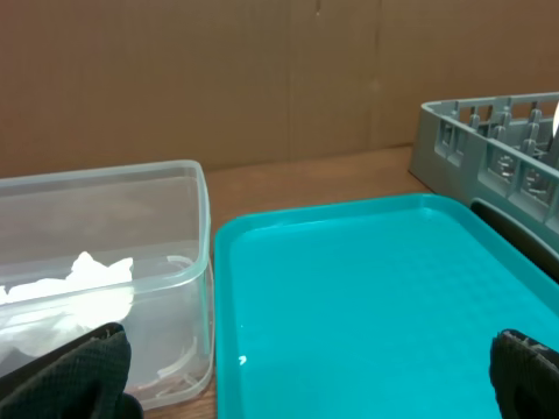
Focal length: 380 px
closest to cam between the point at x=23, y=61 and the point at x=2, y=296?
The point at x=2, y=296 is nearer.
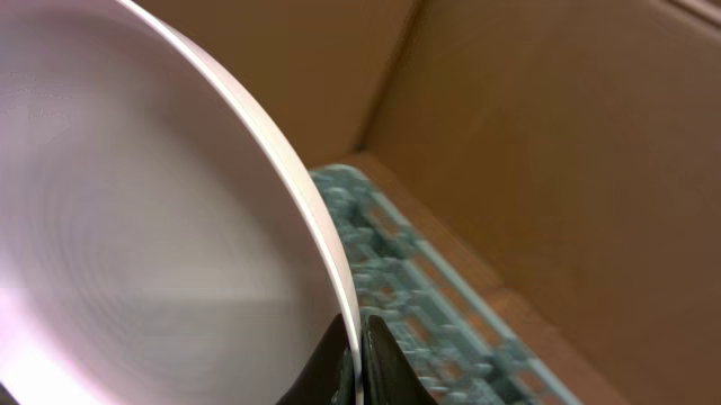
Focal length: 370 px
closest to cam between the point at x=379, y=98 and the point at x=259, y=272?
The point at x=259, y=272 is nearer.
